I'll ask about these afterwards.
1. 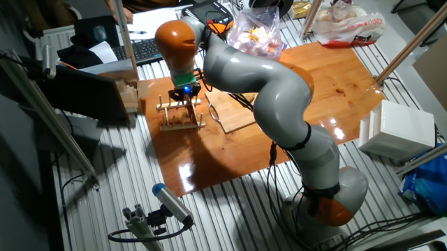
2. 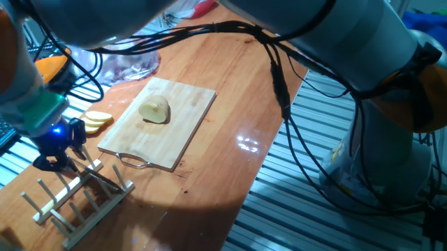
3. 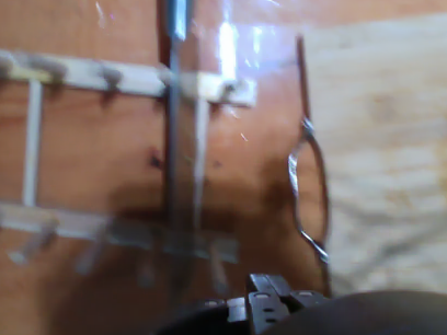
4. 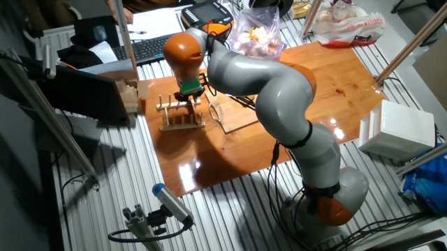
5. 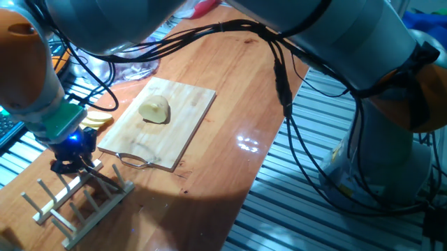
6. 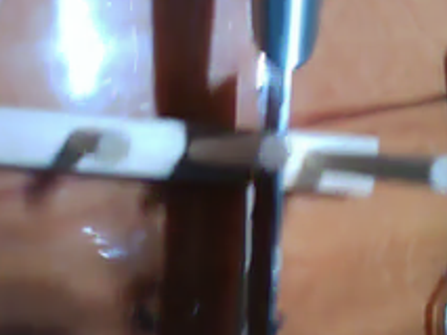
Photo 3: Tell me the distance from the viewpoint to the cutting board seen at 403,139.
39.4 cm.
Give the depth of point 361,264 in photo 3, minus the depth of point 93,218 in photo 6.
5.8 cm.
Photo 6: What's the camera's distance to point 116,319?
34.7 cm.
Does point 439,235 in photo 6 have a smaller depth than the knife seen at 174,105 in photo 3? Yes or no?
No.
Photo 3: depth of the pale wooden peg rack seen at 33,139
39.3 cm.
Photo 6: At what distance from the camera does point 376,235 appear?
37.0 cm.
